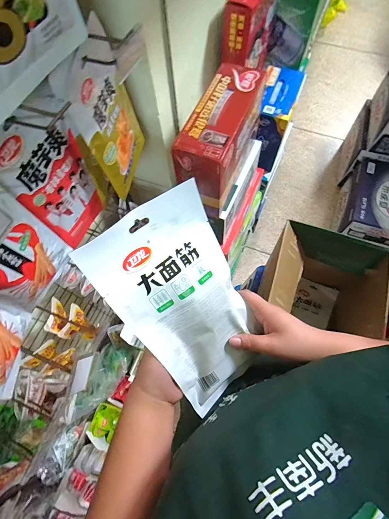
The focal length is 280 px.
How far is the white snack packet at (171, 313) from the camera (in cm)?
32.5
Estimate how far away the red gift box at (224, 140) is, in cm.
64.4
